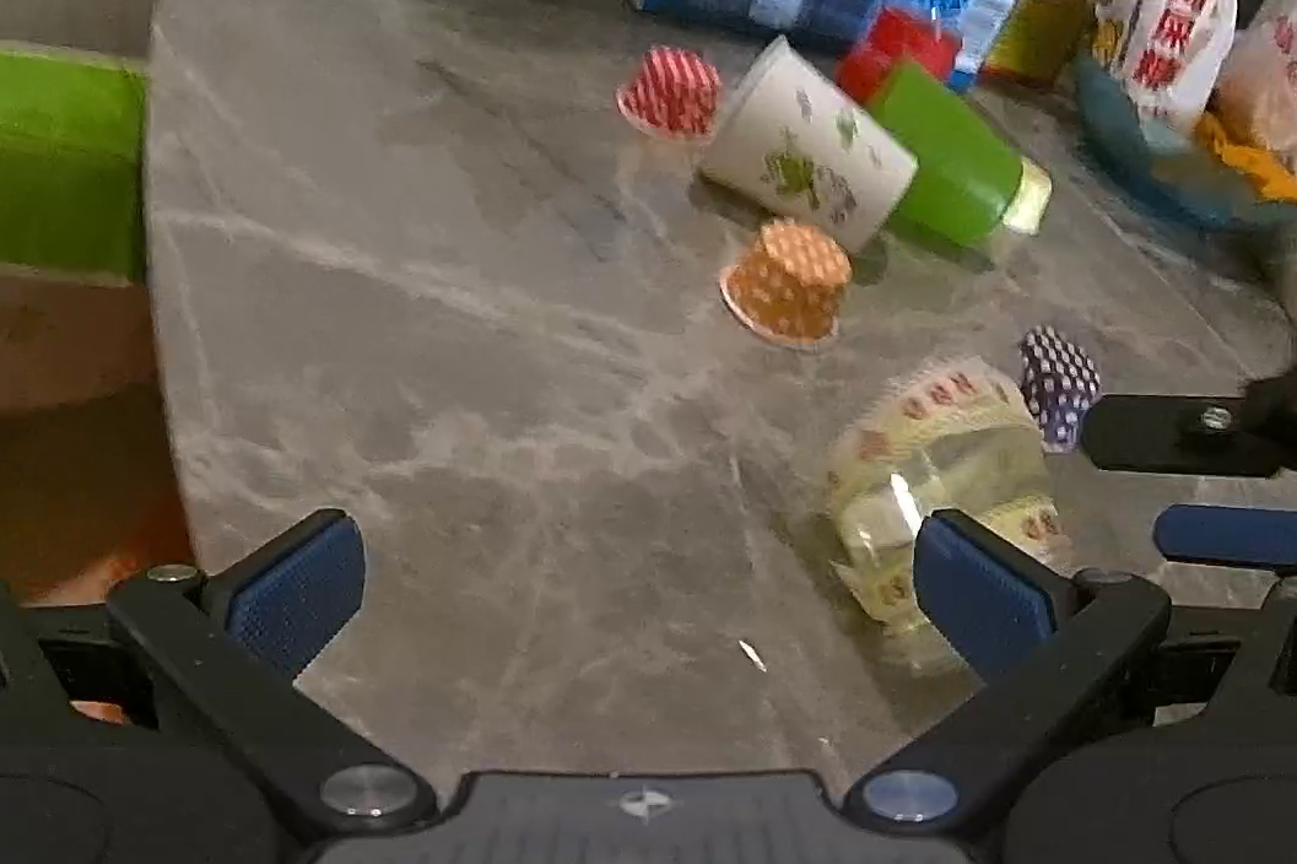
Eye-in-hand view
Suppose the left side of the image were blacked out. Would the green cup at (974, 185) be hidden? no
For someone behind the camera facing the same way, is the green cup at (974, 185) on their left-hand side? no
